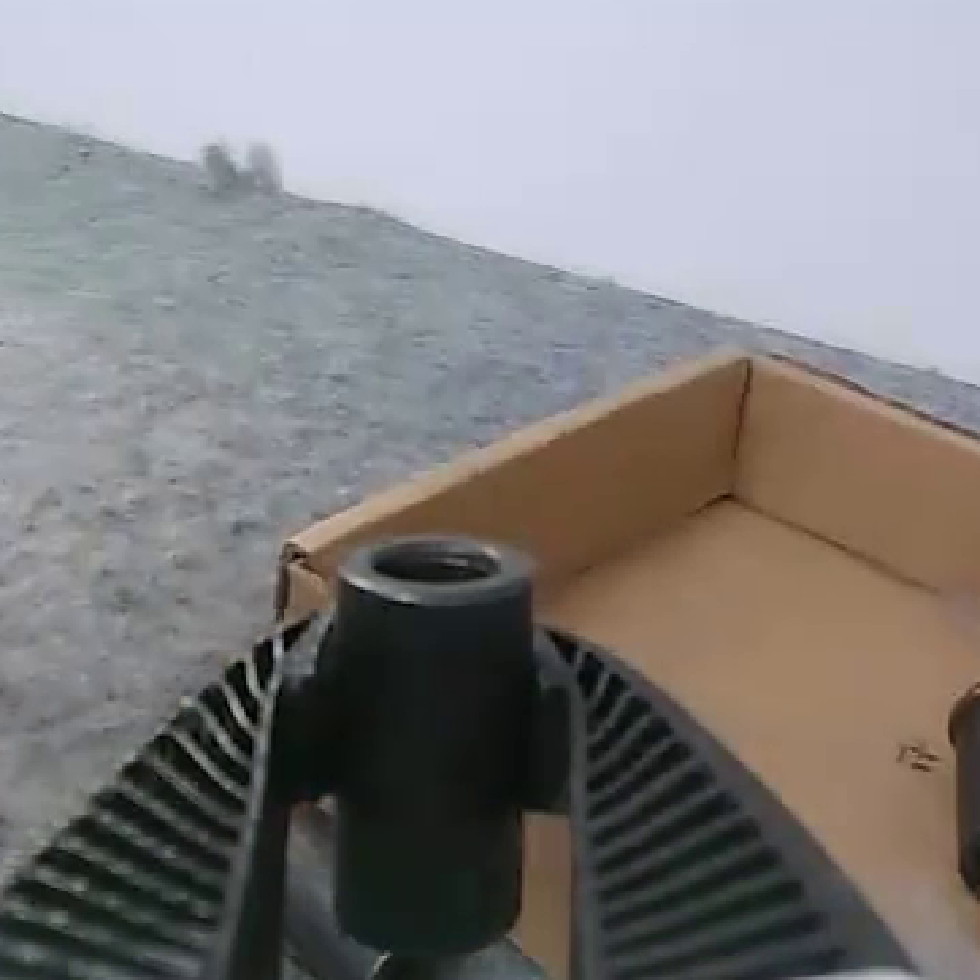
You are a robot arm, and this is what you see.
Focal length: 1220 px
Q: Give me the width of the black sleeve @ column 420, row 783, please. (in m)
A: Looks like 0.022 metres.
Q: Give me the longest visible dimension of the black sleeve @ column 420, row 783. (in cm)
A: 4.1 centimetres, roughly.
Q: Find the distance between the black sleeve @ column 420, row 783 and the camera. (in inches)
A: The camera is 4.6 inches from the black sleeve @ column 420, row 783.
